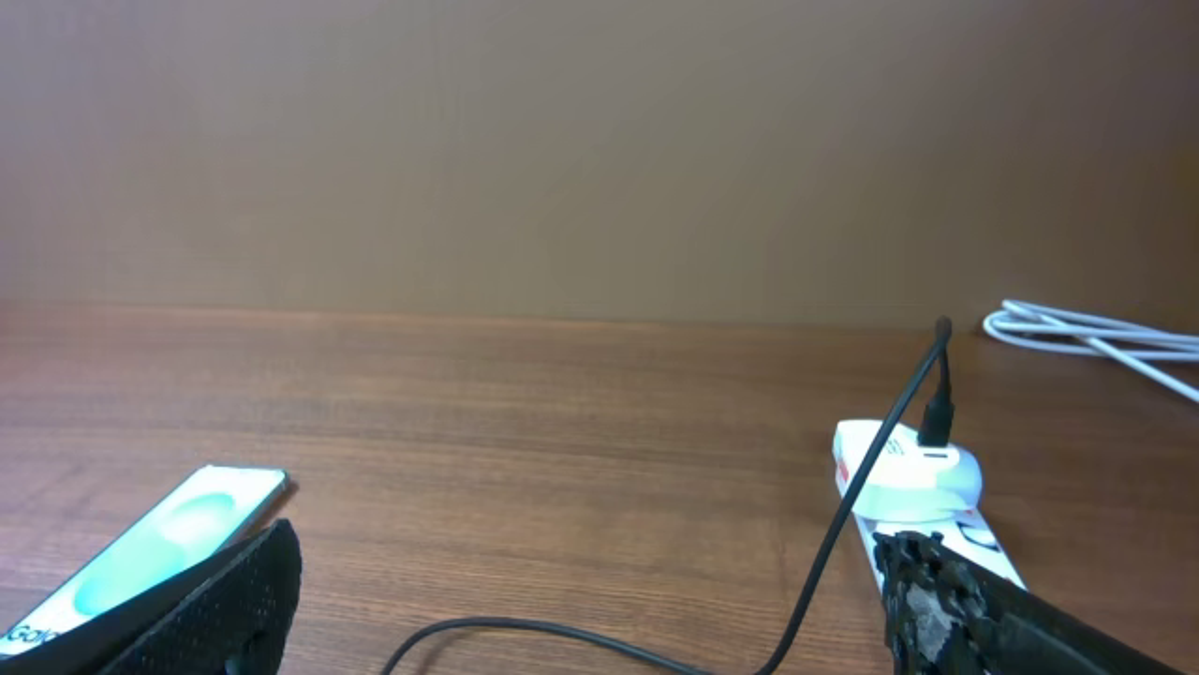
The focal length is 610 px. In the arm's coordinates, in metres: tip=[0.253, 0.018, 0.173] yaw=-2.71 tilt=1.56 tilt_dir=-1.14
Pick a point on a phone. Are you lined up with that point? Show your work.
Phone: pixel (222, 497)
Where the gripper would land if lowered straight down: below the image
Gap right in the image ≈ -0.240 m
Gap up in the image ≈ 0.234 m
Image right, in the arm's axes = (cos(yaw), sin(yaw)) = (cos(-2.71), sin(-2.71)) = (-0.908, -0.418)
Image up, in the arm's axes = (-sin(yaw), cos(yaw)) = (0.418, -0.908)
Move = gap right × image right + gap up × image up = -0.240 × (-0.908, -0.418) + 0.234 × (0.418, -0.908) = (0.316, -0.112) m
Goal = tip + move = (0.253, 0.018) + (0.316, -0.112) = (0.569, -0.094) m
Distance to move = √(0.316² + (-0.112)²) = 0.335 m
Lined up (within 0.02 m)? 0.335 ≥ 0.02, so no
